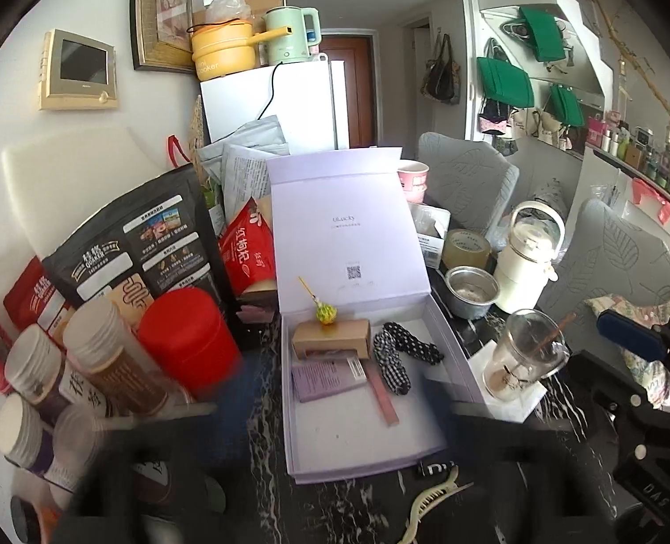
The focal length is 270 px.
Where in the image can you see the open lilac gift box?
(460, 366)

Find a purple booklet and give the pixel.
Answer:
[328,377]

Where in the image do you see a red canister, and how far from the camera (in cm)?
[186,339], 23.3 cm

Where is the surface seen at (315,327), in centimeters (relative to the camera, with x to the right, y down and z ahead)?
(-2.7, 7.6, 36.2)

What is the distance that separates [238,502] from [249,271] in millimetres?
319

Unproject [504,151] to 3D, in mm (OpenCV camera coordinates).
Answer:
(1289, -939, 1633)

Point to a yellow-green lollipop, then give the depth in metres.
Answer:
[325,313], 0.354 metres

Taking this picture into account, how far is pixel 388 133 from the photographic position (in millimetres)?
3239

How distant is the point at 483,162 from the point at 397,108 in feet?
9.159

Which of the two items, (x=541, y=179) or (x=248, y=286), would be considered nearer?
(x=248, y=286)

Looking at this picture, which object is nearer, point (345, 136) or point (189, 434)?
point (189, 434)

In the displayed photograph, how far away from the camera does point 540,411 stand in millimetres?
260

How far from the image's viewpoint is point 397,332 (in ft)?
1.224

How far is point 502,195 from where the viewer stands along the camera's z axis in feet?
1.737

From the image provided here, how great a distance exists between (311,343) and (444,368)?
0.188 metres

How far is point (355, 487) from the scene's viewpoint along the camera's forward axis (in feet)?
0.751

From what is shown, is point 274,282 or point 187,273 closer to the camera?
point 187,273

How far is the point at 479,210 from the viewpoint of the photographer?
2.049 feet

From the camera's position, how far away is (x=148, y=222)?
0.271m

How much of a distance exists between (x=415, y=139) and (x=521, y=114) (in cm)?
142.2

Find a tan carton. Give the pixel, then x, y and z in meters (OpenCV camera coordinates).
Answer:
(332, 339), at (-0.003, 0.086, 0.336)

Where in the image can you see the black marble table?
[261, 450]

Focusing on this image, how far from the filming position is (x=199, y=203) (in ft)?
1.027
